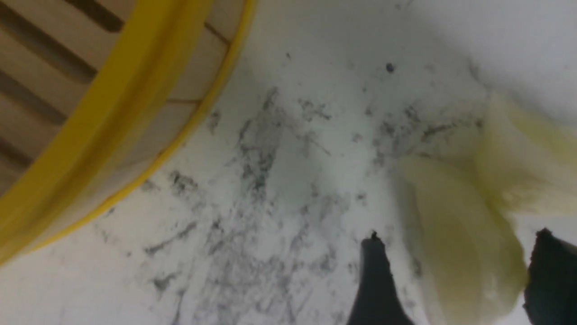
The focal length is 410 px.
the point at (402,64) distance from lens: 0.128 metres
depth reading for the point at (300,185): 0.133 metres
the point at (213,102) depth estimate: 0.131 metres
